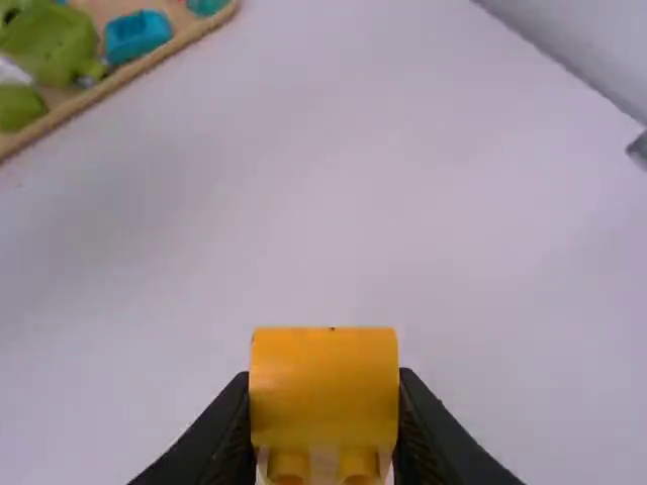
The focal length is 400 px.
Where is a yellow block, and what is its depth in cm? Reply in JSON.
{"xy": [325, 384], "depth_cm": 8.3}
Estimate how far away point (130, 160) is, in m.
0.342
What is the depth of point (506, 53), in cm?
34.4
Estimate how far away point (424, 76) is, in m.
0.343
